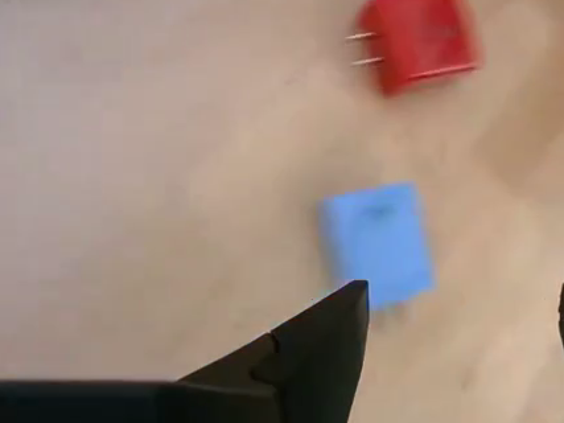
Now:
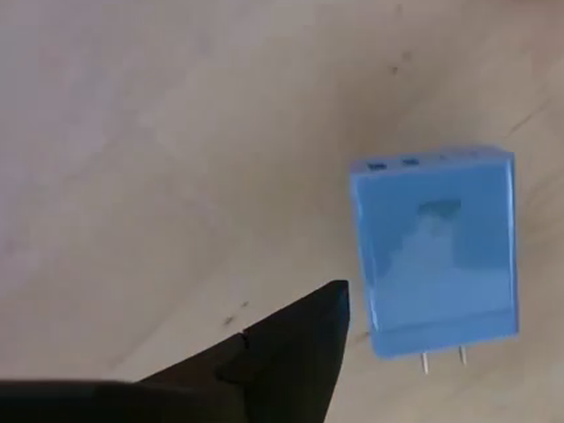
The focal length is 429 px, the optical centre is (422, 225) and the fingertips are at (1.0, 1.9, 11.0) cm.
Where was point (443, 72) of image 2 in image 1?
[358, 151]
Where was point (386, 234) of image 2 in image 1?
[354, 233]
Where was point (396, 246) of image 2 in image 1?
[361, 239]
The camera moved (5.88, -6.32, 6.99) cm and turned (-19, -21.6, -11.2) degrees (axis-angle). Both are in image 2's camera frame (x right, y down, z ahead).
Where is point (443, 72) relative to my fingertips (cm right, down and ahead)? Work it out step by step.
Same point in image 1: (358, 151)
Lens distortion: small
Without the rotation = (358, 151) rotated by (19, 21.6, 11.2) degrees = (559, -11)
Parallax in x = 559 - 443 = 116 px
Pixels from centre = 559 - 422 = 137 px
Depth = (focal length * move right - pixels from centre * move ahead) / parallax = (429 * 5.88 - 137 * 6.99) / 116 = (2522.52 - 957.63) / 116 = 1564.89 / 116 = 13.5 cm
Right of the camera = (x - centre x) * depth / focal length = (443 - 422) * 13.5 / 429 = 0.7 cm
Down from the camera = (y - centre y) * depth / focal length = (72 - 225) * 13.5 / 429 = -4.8 cm
Offset = (right, down, depth) - fingertips = (0.7, -4.8, 13.5) - (1.0, 1.9, 11.0) = (-0.3, -6.7, 2.5) cm
Between the fingers? no
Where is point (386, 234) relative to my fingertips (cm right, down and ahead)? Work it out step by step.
Same point in image 1: (354, 233)
Lens distortion: small
Without the rotation = (354, 233) rotated by (19, 21.6, 11.2) degrees = (534, 87)
Parallax in x = 534 - 386 = 148 px
Pixels from centre = 534 - 422 = 112 px
Depth = (focal length * move right - pixels from centre * move ahead) / parallax = (429 * 5.88 - 112 * 6.99) / 148 = (2522.52 - 782.88) / 148 = 1739.64 / 148 = 11.8 cm
Right of the camera = (x - centre x) * depth / focal length = (386 - 422) * 11.8 / 429 = -1.0 cm
Down from the camera = (y - centre y) * depth / focal length = (234 - 225) * 11.8 / 429 = 0.2 cm
Offset = (right, down, depth) - fingertips = (-1.0, 0.2, 11.8) - (1.0, 1.9, 11.0) = (-2.0, -1.7, 0.8) cm
Between the fingers? maybe
